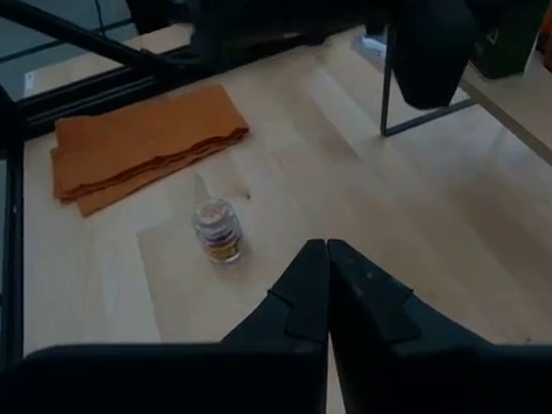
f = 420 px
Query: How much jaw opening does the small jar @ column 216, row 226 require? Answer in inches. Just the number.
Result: 1.5
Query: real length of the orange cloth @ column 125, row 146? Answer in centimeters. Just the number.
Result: 23.7
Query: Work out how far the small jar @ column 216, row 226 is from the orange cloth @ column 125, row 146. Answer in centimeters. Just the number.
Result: 21.4
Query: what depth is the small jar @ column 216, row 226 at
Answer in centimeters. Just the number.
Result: 36.9
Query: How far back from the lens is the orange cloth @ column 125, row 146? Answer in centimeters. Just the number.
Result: 51.1
